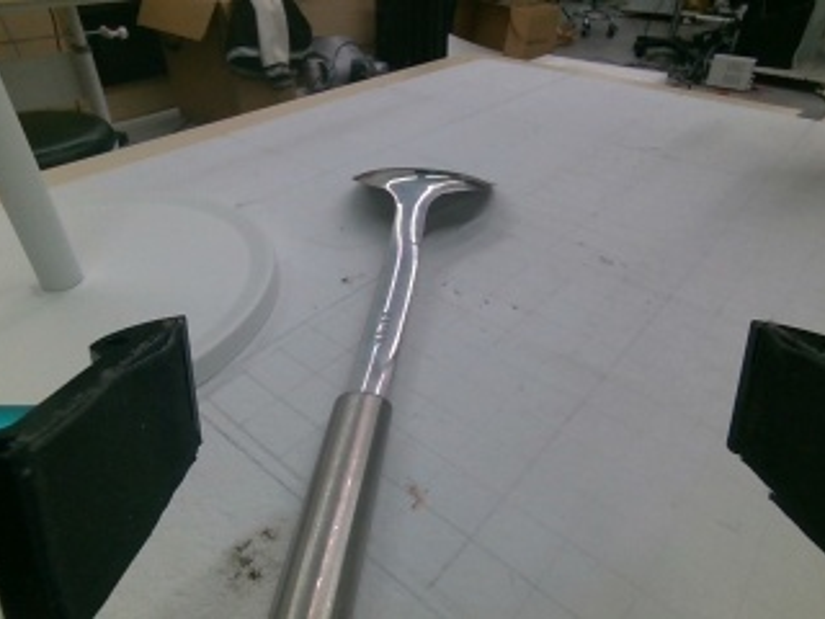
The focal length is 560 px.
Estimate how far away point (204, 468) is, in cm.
19.5
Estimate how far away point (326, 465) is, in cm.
18.9
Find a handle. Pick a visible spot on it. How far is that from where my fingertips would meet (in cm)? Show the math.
Where the fingertips would meet: at (458, 340), depth ≈ 11.2 cm
Handle: at (318, 586), depth ≈ 16.1 cm
Ahead = object depth - fingertip depth = 16.1 - 11.2 = 4.9 cm
Right of the fingertips ≈ -3.6 cm
Down from the fingertips ≈ 7.4 cm
Distance = √(ahead² + right² + down²) = √(4.9² + (-3.6)² + 7.4²) = 9.6 cm
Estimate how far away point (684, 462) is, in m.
0.198
